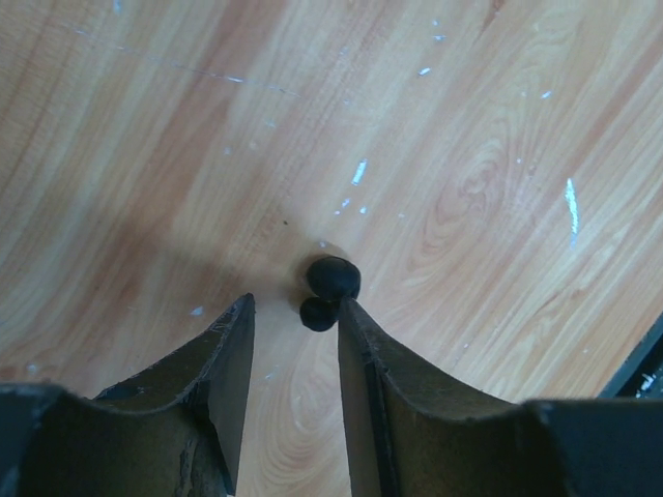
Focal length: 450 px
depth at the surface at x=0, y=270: 11.5 centimetres.
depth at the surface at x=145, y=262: 13.1 centimetres.
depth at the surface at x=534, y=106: 17.1 centimetres.
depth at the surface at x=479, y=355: 21.0 centimetres.
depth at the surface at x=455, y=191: 17.0 centimetres.
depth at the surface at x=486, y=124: 16.5 centimetres.
